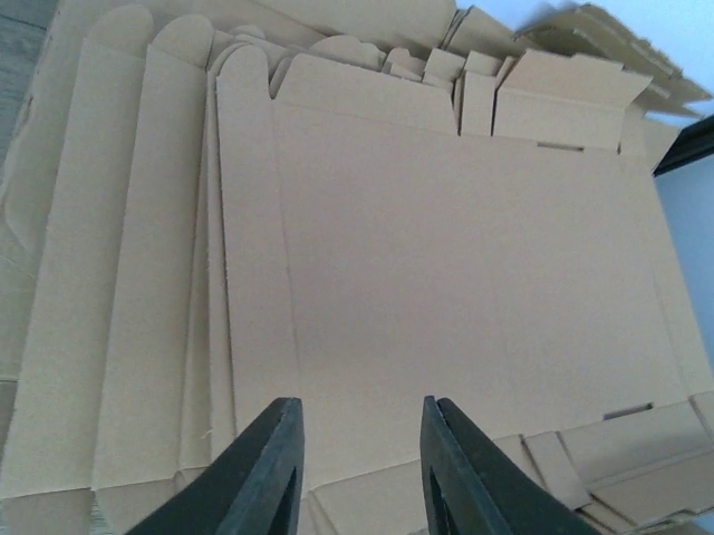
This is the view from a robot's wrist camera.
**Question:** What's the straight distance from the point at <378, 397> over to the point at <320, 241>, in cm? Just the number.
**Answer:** 8

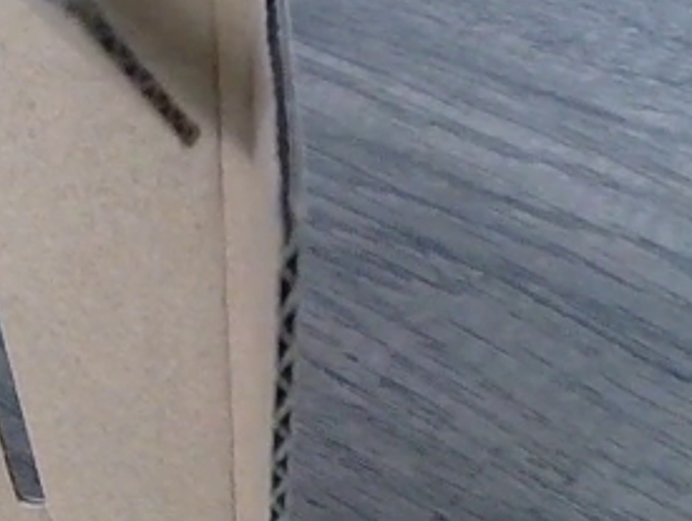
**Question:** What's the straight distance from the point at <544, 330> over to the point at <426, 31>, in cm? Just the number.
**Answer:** 8

